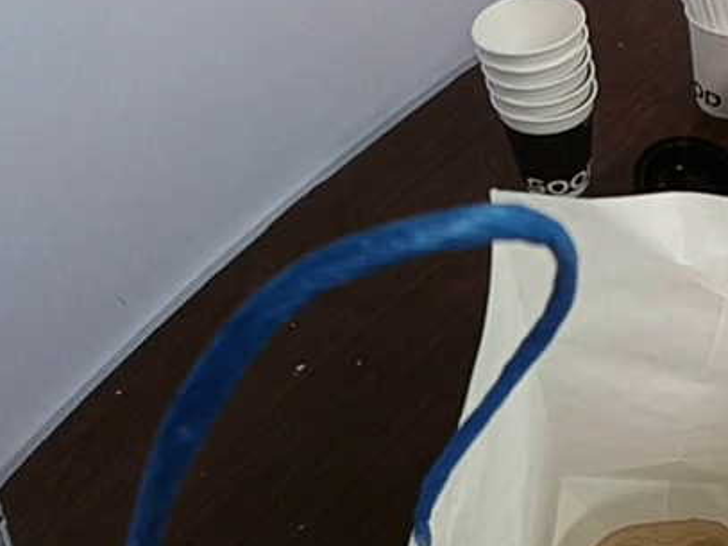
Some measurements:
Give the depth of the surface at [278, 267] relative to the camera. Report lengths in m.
0.606 meters
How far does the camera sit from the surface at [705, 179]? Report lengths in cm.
42.3 centimeters
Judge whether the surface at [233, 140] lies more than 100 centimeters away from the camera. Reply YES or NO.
NO
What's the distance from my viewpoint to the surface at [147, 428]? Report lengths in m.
0.543 meters
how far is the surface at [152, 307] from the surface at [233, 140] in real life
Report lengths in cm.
20.0 centimeters
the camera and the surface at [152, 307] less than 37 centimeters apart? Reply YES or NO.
NO
